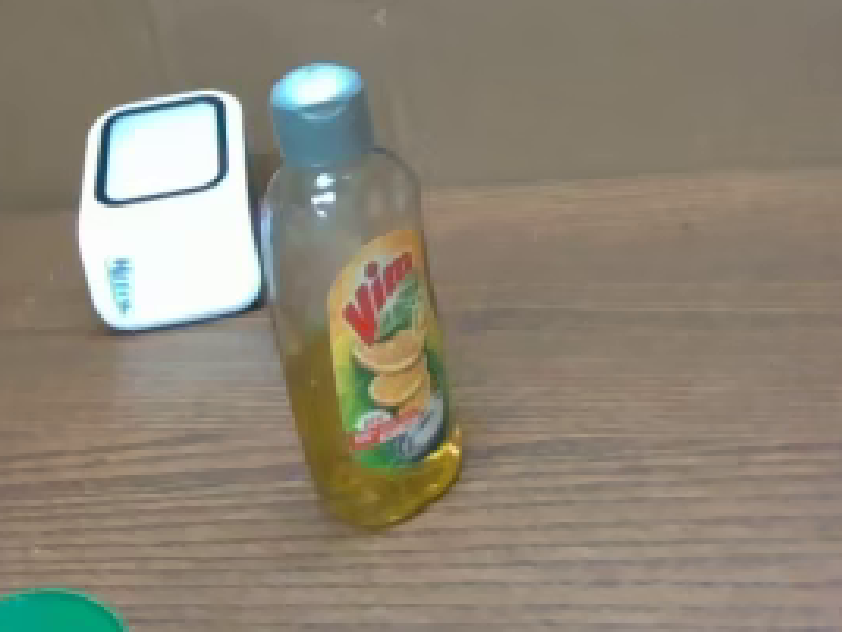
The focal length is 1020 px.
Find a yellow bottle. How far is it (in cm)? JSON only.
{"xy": [340, 209], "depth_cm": 33.0}
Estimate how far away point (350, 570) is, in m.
0.355
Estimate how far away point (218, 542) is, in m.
0.379
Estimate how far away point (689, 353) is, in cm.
43.9
